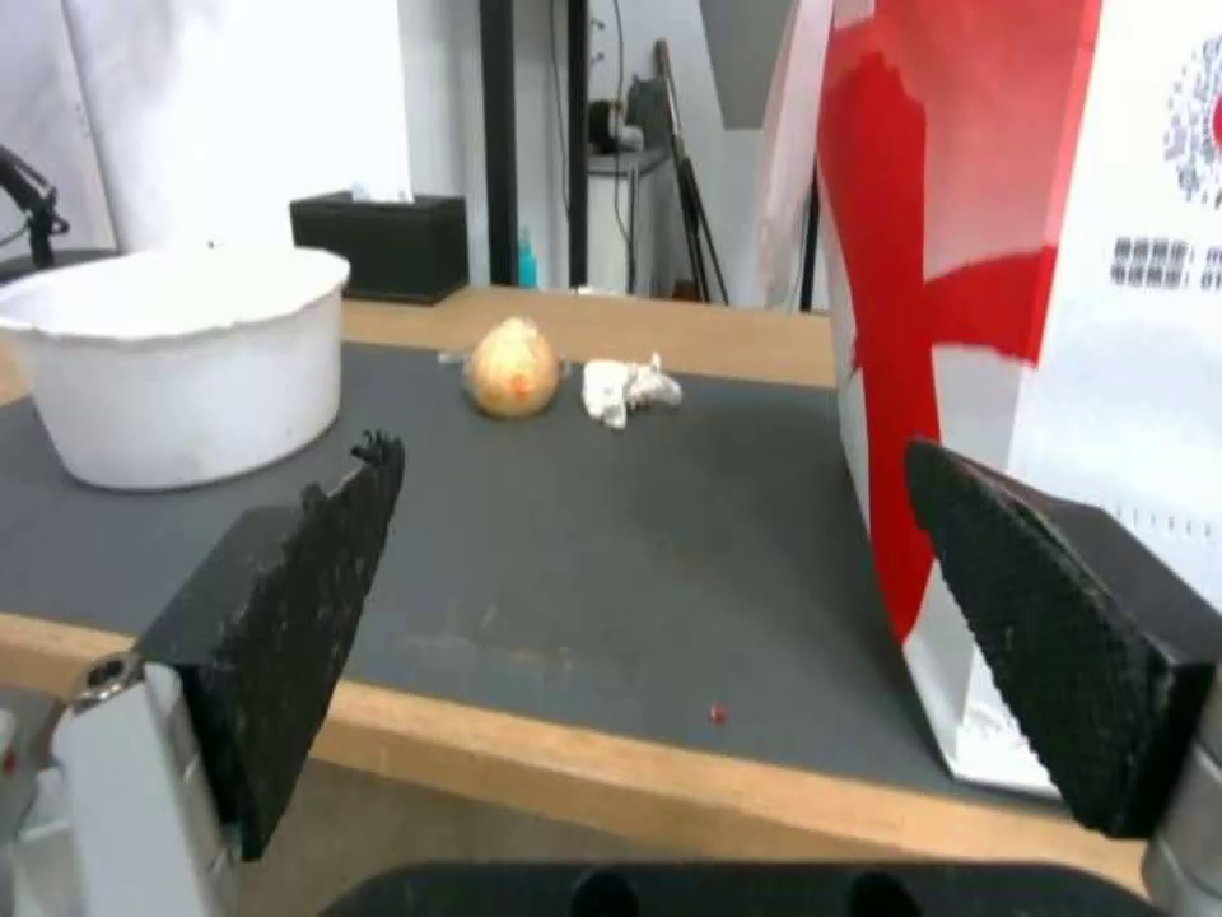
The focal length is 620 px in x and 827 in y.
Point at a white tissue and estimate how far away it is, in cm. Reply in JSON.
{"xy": [618, 390], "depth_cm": 52.1}
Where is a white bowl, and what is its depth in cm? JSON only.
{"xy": [180, 367], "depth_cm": 38.4}
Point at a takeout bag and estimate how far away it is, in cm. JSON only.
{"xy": [1020, 163], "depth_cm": 19.7}
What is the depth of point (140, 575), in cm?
34.7
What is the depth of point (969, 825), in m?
0.241
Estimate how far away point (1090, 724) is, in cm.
8.0
